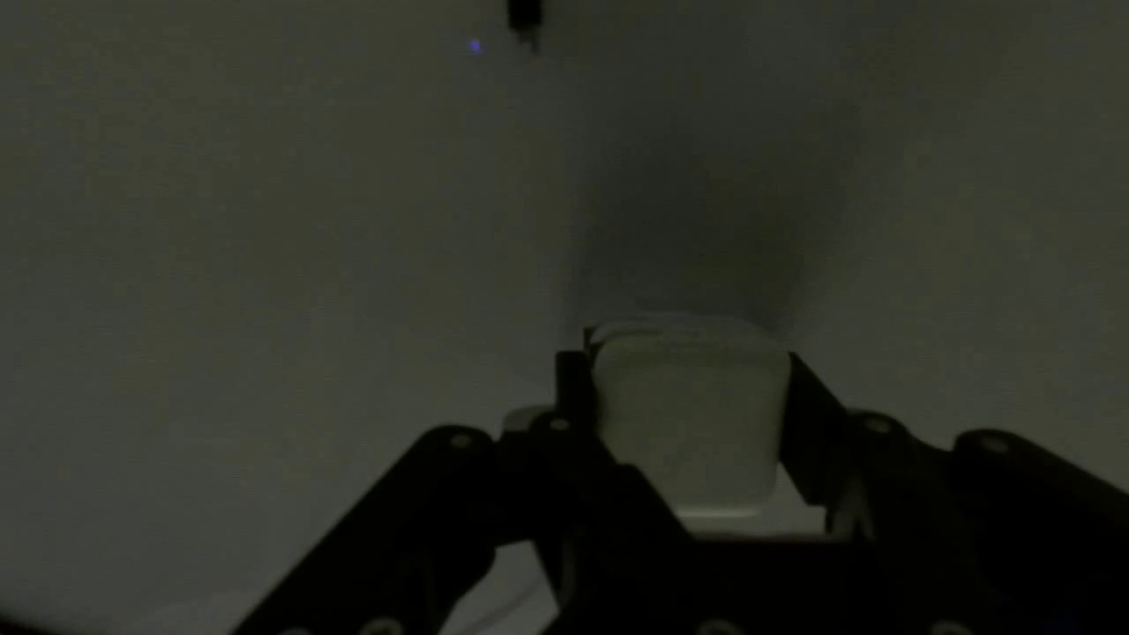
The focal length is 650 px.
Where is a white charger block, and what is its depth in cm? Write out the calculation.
Pixel: (691, 371)
Edge pixels: (687, 316), (703, 519)
Span in pixels = √((703 − 687)² + (519 − 316)²) = 204 px
Real span ≈ 4.9 cm
Distance from the camera = focal length × real span ÷ span in pixels = 650 × 4.9 ÷ 204 = 15.6 cm
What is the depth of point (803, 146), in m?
0.164
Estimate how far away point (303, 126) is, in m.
0.160
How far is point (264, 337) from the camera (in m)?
0.180
